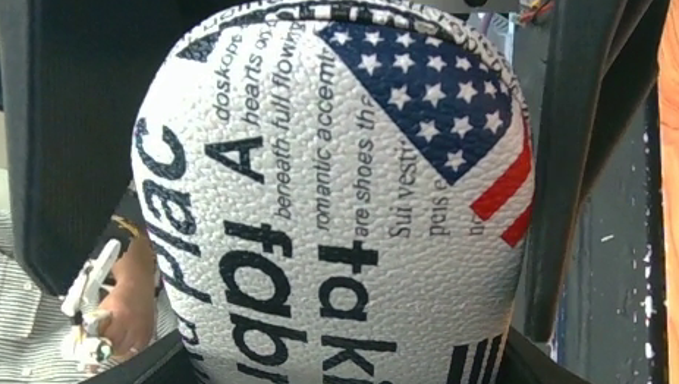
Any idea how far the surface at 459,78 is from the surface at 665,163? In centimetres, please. Around 29.9 centimetres, point to point.
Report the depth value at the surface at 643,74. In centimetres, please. That's 13.3 centimetres.
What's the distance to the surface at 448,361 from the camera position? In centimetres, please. The surface at 448,361 sits about 9.7 centimetres away.
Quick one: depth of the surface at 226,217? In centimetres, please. 8.8 centimetres or so.
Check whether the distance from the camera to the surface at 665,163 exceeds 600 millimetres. no
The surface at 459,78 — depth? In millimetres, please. Around 78 millimetres.
